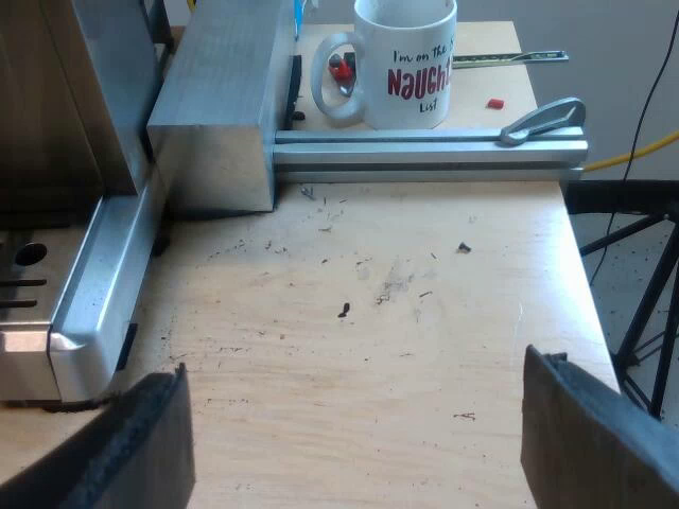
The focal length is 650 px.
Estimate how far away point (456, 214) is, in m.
0.486
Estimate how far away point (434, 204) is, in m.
0.495
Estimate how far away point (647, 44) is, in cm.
125.4
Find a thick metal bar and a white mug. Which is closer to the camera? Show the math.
Thick metal bar: pixel (644, 223), depth ~ 109.0 cm
White mug: pixel (401, 39), depth ~ 48.9 cm
Comparison: 48.9 < 109.0
Closer to the camera: white mug
